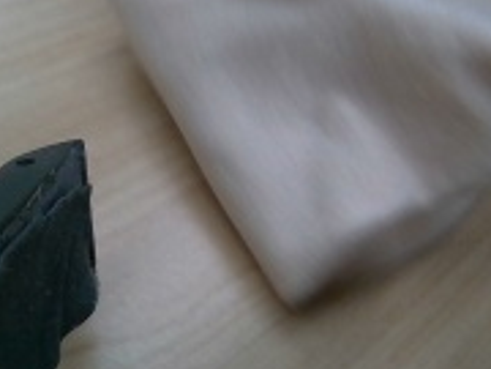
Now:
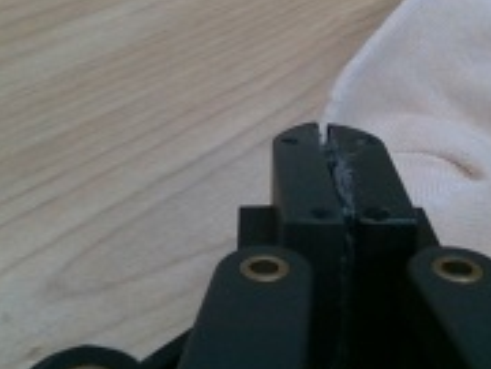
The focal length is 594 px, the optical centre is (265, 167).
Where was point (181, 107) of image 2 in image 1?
out of view
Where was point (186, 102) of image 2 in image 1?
out of view
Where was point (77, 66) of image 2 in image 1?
out of view
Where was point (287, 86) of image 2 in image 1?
out of view
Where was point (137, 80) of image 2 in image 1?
out of view
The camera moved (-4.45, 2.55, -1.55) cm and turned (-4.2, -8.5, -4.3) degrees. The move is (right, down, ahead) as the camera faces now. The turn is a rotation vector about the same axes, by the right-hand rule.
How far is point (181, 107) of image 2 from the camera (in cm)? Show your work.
Match in image 1: out of view, so can't triangulate
Depth ≈ 12.4 cm
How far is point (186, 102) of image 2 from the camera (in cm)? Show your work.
Match in image 1: out of view, so can't triangulate
Depth ≈ 12.5 cm
